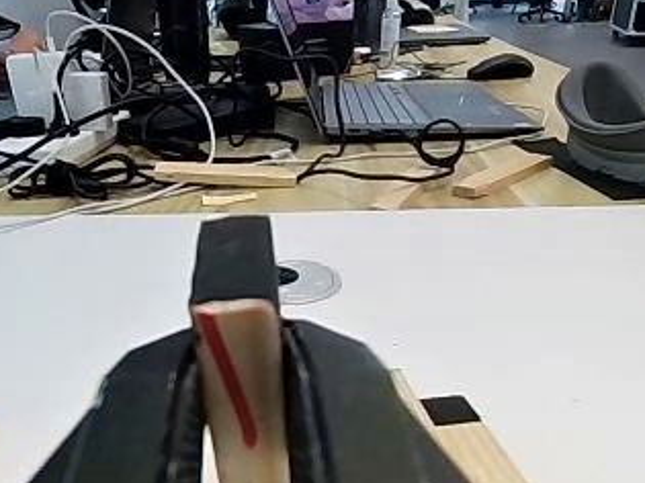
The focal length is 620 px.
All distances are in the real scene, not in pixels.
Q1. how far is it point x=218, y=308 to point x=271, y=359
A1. 1.1 centimetres.

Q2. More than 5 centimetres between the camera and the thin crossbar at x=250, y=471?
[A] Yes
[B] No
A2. A

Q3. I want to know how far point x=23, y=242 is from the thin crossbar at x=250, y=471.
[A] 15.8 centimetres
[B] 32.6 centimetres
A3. B

